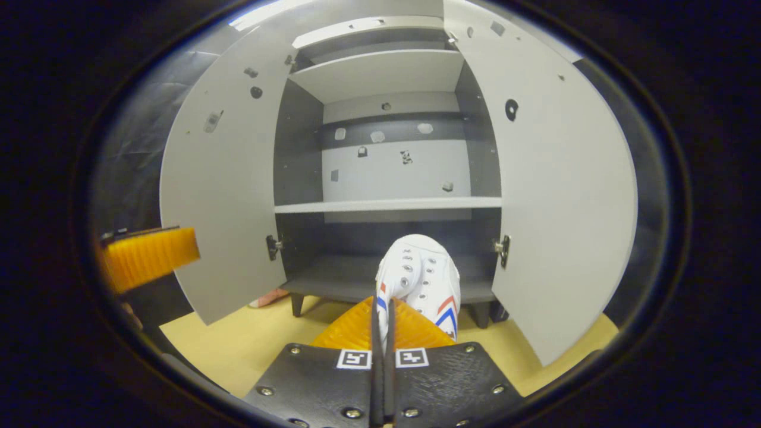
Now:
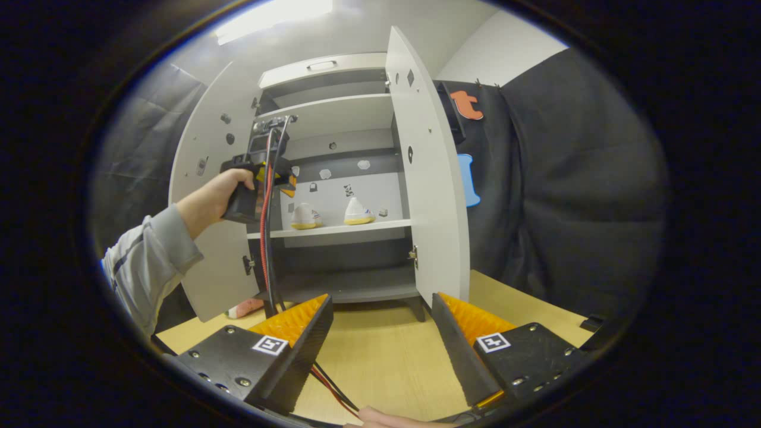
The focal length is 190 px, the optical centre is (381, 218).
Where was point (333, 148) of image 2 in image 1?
[387, 109]
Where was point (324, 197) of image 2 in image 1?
[375, 164]
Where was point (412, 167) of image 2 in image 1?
[513, 127]
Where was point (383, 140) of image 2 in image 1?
[446, 103]
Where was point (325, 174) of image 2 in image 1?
[377, 137]
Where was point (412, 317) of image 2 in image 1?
[472, 322]
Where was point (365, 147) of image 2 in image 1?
[425, 109]
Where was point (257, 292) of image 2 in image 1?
[283, 281]
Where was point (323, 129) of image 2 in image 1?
[374, 87]
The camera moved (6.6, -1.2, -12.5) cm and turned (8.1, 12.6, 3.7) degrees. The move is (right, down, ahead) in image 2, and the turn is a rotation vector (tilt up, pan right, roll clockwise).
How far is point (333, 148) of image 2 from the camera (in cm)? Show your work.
Match in image 1: (387, 109)
Lens distortion: too large to triangulate
Depth ≈ 73.1 cm
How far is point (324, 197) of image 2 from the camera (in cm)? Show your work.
Match in image 1: (375, 164)
Lens distortion: too large to triangulate
Depth ≈ 73.1 cm
